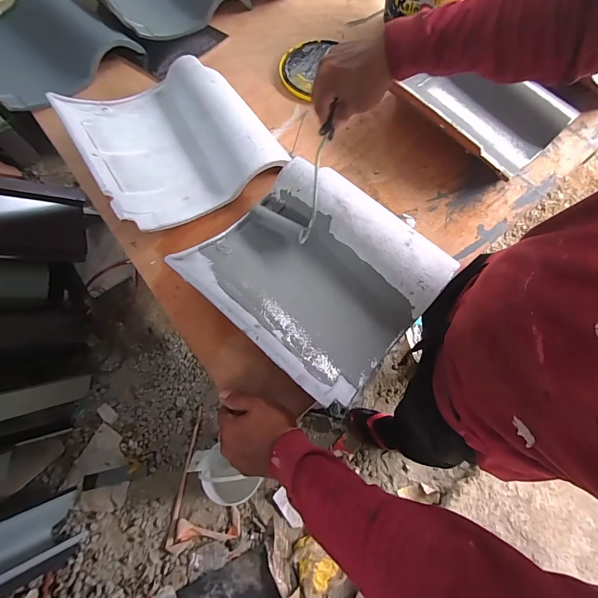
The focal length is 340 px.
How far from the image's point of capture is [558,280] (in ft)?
0.87

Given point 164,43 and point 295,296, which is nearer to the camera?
point 295,296

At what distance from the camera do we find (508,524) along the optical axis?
3.409 ft

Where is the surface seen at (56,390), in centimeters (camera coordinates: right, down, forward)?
(-79.1, 28.5, 122.4)

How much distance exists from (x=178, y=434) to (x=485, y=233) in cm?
116.0

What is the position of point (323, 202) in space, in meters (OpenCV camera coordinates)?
(0.041, -0.160, 0.522)

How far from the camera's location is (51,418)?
4.052 feet

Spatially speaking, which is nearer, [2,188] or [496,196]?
[496,196]

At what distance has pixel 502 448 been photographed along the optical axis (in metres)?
0.40

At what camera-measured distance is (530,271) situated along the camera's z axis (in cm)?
31.1

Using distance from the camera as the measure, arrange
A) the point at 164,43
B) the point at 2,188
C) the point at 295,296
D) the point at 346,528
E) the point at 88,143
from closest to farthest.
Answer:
the point at 346,528 < the point at 295,296 < the point at 88,143 < the point at 164,43 < the point at 2,188

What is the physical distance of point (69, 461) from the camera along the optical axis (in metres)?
1.24

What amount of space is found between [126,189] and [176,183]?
0.267 ft

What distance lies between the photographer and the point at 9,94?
0.66m

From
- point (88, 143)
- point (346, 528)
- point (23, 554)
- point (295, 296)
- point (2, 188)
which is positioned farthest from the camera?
point (2, 188)

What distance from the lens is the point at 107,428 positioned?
126.4cm

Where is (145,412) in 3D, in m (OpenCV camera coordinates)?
(-0.528, 0.379, 1.281)

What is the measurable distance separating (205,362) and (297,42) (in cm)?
74.6

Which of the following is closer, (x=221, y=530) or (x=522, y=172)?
(x=522, y=172)

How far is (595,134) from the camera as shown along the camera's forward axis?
63.0 cm

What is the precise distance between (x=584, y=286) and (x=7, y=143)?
2.26 meters

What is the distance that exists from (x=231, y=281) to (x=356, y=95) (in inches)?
12.13

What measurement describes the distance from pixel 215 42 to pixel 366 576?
99.4 centimetres
